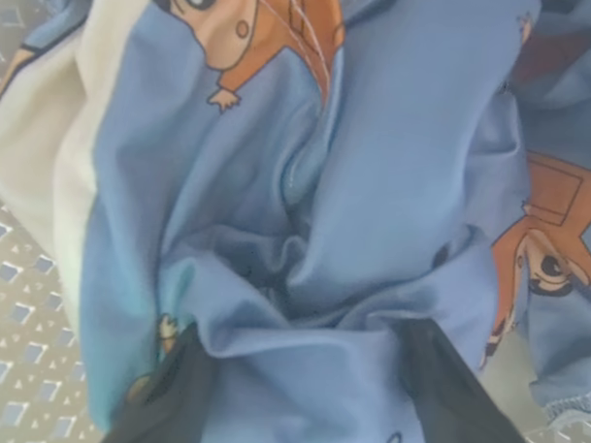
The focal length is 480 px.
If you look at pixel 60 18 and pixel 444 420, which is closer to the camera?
pixel 444 420

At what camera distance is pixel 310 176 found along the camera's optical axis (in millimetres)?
97

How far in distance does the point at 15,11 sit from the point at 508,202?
0.437 feet

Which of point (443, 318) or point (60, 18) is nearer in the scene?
point (443, 318)

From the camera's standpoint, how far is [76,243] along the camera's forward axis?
104 millimetres

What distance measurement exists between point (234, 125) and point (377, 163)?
0.03 meters

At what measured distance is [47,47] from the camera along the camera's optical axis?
125 mm

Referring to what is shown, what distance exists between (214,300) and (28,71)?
8.1cm

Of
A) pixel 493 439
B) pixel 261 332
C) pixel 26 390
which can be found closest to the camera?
pixel 493 439

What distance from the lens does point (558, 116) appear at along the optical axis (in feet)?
0.41

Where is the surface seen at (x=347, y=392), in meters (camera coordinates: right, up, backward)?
(0.010, -0.031, -0.084)

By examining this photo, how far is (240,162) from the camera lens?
103 mm

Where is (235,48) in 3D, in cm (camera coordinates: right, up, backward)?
(-1.2, 3.6, -10.5)

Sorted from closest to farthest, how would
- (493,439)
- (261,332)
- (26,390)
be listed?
(493,439) < (261,332) < (26,390)

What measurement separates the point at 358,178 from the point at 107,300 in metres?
0.06

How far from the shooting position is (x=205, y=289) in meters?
0.09

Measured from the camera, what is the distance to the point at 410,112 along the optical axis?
86 mm

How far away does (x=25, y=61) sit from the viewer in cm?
12.7

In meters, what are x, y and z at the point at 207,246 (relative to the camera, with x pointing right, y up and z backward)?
(-0.017, -0.005, -0.097)

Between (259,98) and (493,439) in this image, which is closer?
(493,439)

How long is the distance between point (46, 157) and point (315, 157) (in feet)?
0.24

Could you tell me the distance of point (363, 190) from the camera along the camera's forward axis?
0.09 m

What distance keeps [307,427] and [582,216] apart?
9.4 centimetres
